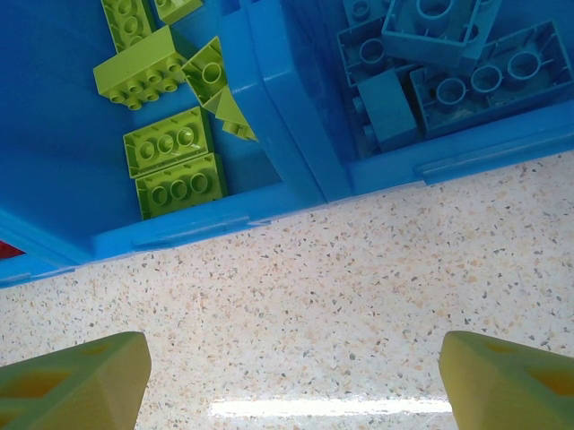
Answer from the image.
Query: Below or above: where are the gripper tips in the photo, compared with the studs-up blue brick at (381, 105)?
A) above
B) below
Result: B
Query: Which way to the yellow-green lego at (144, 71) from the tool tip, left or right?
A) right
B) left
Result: B
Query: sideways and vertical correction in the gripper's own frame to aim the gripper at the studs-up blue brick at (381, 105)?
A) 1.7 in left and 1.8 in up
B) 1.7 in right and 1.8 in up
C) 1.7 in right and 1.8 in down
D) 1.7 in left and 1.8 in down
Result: B
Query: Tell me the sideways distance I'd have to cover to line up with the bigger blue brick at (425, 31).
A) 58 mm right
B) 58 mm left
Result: A
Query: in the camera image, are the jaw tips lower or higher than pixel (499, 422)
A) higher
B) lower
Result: A
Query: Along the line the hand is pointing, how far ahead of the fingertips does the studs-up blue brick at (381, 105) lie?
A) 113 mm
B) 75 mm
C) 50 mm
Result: A
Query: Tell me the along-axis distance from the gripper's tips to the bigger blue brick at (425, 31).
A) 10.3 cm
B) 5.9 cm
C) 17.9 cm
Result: A
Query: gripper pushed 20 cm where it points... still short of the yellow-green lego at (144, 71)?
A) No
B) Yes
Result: A
